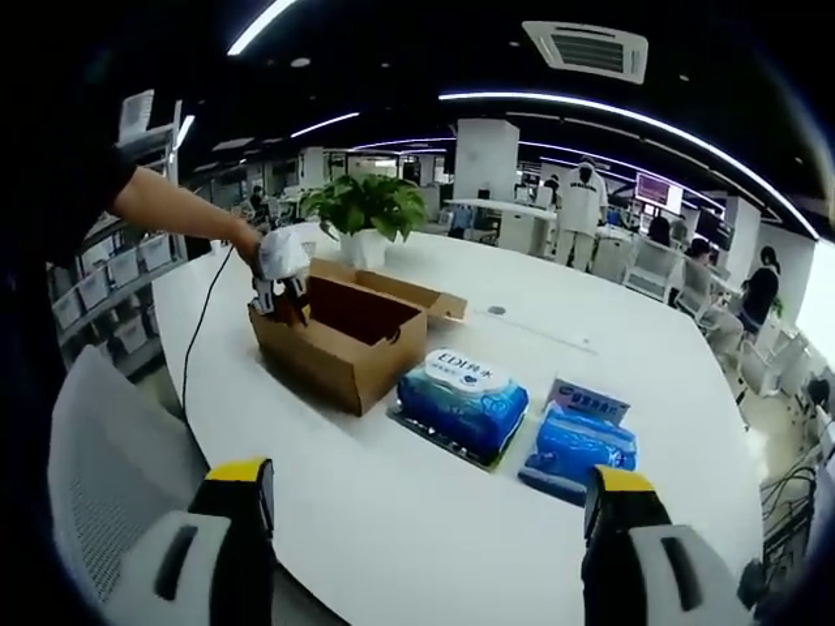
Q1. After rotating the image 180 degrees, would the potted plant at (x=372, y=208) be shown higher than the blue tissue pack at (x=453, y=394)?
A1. No.

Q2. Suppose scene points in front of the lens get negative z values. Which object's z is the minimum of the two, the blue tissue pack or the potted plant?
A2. The potted plant.

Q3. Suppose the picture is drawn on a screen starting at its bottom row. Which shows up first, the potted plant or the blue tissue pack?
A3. The blue tissue pack.

